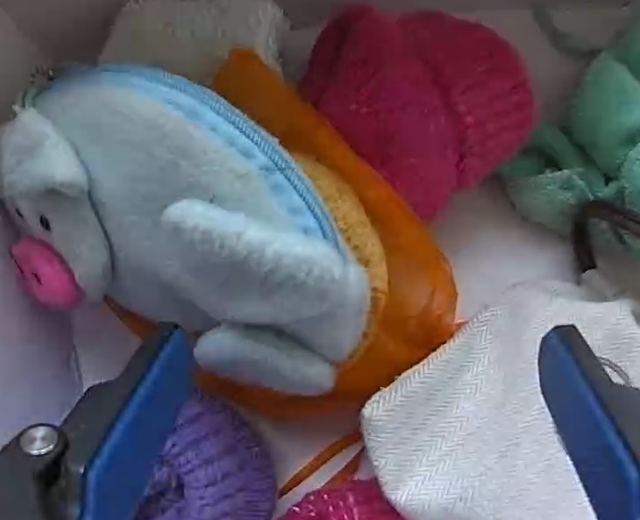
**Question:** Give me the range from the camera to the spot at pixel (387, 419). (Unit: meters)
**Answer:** 0.147 m

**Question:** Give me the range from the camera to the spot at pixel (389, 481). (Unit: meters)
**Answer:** 0.142 m

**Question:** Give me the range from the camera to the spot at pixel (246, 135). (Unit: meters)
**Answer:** 0.126 m

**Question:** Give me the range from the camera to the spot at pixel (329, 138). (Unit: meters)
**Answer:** 0.146 m

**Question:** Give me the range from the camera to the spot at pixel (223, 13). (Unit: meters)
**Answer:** 0.151 m

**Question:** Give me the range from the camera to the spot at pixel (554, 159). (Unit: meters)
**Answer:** 0.188 m

